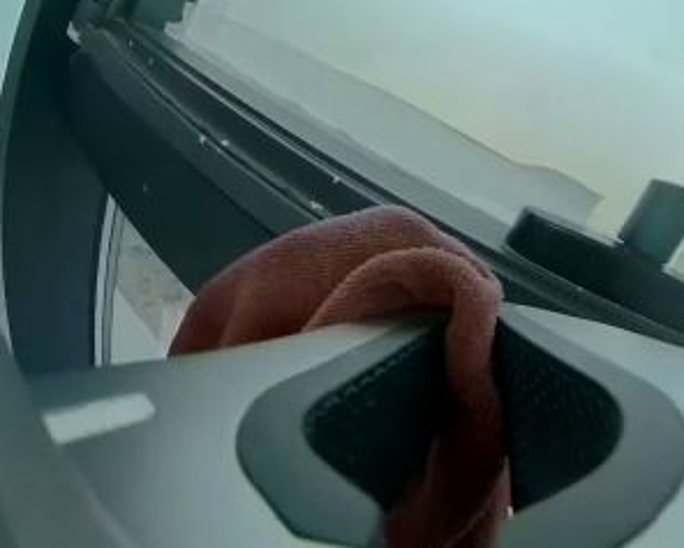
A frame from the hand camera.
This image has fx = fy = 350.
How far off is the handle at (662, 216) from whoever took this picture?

From where the picture was taken, the handle at (662, 216) is about 10.9 centimeters away.

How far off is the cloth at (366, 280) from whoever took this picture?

From where the picture was taken, the cloth at (366, 280) is about 11.2 centimeters away.

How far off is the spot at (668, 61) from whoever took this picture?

From where the picture was taken, the spot at (668, 61) is about 10.3 centimeters away.

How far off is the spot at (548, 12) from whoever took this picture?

From where the picture was taken, the spot at (548, 12) is about 12.8 centimeters away.

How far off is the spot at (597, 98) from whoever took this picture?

From where the picture was taken, the spot at (597, 98) is about 13.1 centimeters away.

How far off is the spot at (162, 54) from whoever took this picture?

From where the picture was taken, the spot at (162, 54) is about 21.0 centimeters away.

